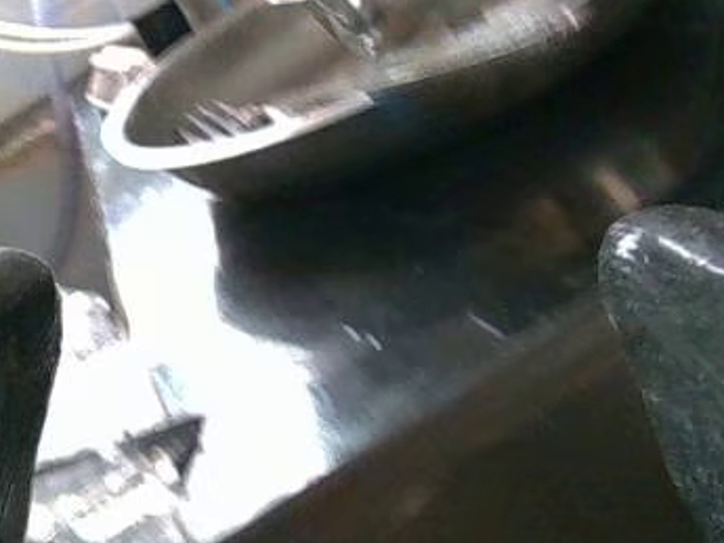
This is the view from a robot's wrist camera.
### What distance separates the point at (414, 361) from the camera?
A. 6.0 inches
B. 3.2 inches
A

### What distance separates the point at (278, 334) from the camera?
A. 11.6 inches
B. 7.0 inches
B

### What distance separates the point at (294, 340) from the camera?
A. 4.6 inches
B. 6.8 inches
B

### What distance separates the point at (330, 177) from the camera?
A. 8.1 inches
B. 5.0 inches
A

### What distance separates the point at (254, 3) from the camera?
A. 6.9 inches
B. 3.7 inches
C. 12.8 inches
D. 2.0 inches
C

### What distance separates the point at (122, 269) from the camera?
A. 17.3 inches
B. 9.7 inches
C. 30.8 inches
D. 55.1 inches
B

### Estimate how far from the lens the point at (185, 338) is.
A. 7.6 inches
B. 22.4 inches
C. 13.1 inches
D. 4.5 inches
A

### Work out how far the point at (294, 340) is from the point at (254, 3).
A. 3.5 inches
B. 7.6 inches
B

